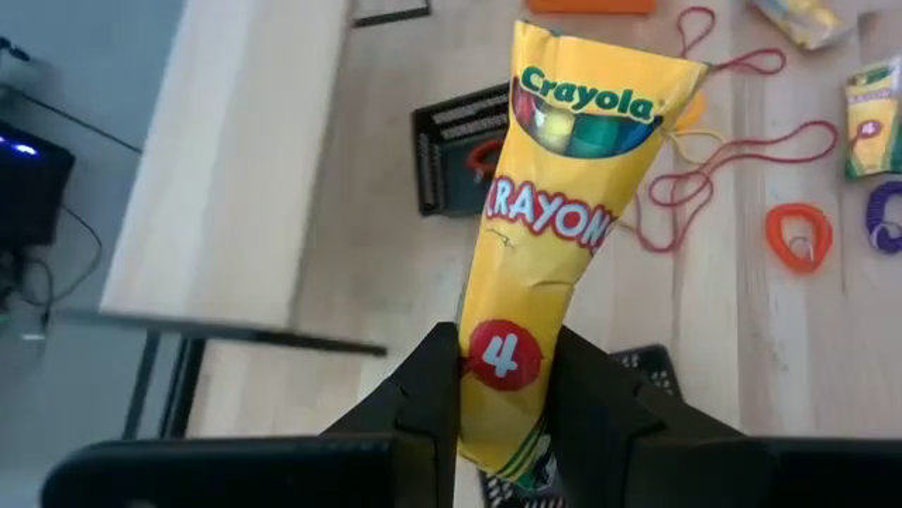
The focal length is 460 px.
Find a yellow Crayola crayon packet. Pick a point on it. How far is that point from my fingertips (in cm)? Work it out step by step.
Where the fingertips would meet: at (496, 338), depth ≈ 11.0 cm
Yellow Crayola crayon packet: at (555, 242), depth ≈ 8.4 cm
Ahead = object depth - fingertip depth = 8.4 - 11.0 = -2.6 cm
Right of the fingertips ≈ 0.8 cm
Down from the fingertips ≈ -2.2 cm
Distance = √(ahead² + right² + down²) = √((-2.6)² + 0.8² + (-2.2)²) = 3.5 cm
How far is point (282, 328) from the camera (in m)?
0.317
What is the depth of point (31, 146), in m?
1.927
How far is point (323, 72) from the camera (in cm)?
36.7
